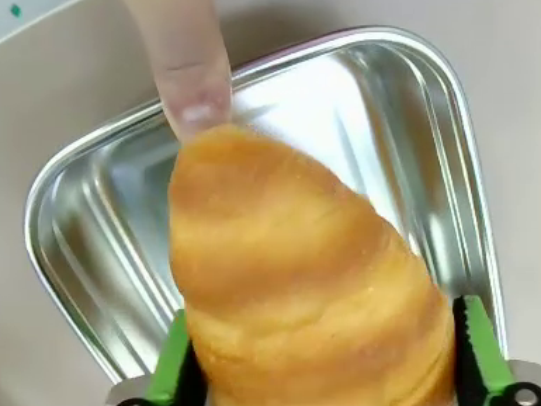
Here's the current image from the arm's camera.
1. What's the depth to the spot at (x=48, y=374) (m)? Format: JSON
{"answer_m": 0.212}
2. How far off is the spot at (x=52, y=180) from whoever took this picture (m)? Format: JSON
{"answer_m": 0.123}
3. Need the closer of the spot at (x=381, y=127) and the spot at (x=271, y=399) to the camera. Format: JSON
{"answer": "spot at (x=271, y=399)"}
4. How far away from the viewer does the spot at (x=111, y=208) sit (m)? Format: JSON
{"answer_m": 0.180}
5. How far do you reckon the spot at (x=444, y=51) is from the spot at (x=381, y=127) (m)? Format: JSON
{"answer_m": 0.039}
6. I want to know how far the spot at (x=70, y=186) is from the camera. In m, please. Format: JSON
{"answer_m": 0.168}
